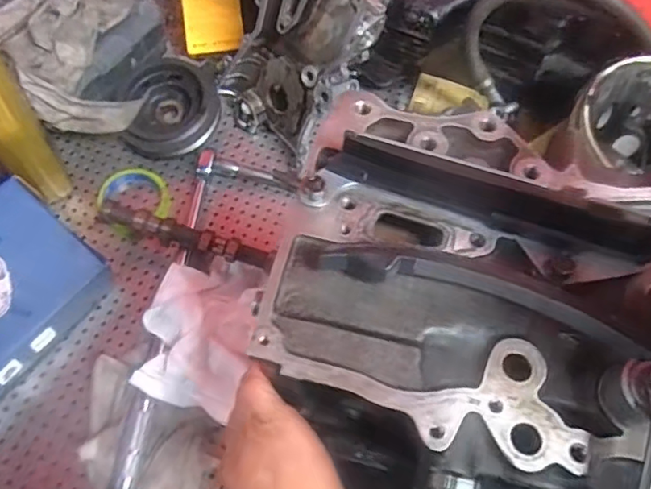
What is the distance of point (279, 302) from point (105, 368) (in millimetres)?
422

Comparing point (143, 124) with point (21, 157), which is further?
point (143, 124)

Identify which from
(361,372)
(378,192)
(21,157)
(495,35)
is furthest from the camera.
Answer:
(495,35)

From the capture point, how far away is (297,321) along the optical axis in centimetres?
27.5

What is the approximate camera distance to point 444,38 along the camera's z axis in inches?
29.37

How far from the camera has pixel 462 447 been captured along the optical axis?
257 mm

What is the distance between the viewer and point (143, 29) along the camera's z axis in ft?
2.523

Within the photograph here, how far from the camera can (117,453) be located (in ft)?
1.934

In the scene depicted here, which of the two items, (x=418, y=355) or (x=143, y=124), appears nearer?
(x=418, y=355)

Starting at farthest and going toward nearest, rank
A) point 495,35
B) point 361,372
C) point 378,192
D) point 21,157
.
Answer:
1. point 495,35
2. point 21,157
3. point 378,192
4. point 361,372

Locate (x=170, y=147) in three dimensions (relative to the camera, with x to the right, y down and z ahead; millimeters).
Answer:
(-216, -136, 768)

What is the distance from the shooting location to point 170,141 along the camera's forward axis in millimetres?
739

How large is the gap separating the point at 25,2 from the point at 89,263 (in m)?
0.376

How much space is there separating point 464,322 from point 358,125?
0.130 metres

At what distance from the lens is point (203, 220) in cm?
74.3

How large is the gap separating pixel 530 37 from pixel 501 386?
0.584 meters

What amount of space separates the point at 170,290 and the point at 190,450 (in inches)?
7.00

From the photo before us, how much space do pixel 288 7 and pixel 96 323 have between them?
17.46 inches

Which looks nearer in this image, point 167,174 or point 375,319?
point 375,319

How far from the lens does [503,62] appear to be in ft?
2.508

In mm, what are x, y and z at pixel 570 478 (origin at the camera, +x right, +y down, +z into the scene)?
(109, 105, 255)

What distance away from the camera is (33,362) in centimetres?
64.5

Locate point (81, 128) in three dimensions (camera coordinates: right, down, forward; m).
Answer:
(-0.326, -0.155, 0.731)
